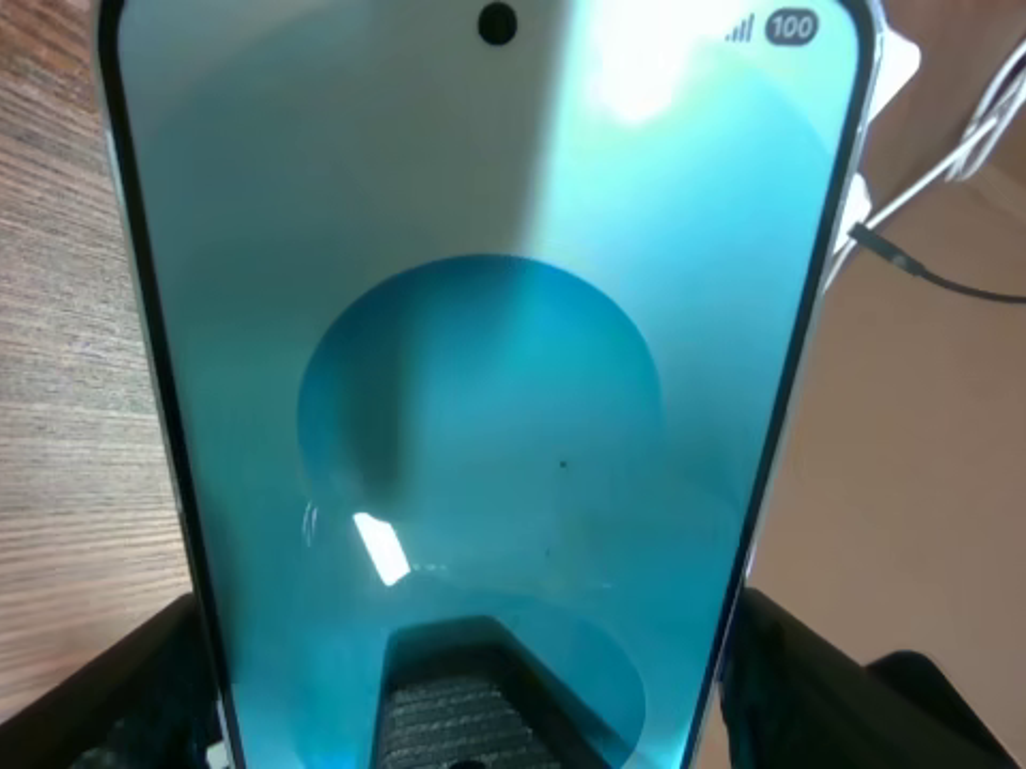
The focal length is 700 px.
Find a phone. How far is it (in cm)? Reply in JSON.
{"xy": [477, 201], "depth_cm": 7.0}
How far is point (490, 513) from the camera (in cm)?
8.5
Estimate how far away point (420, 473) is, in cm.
8.2
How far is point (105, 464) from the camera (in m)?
0.208
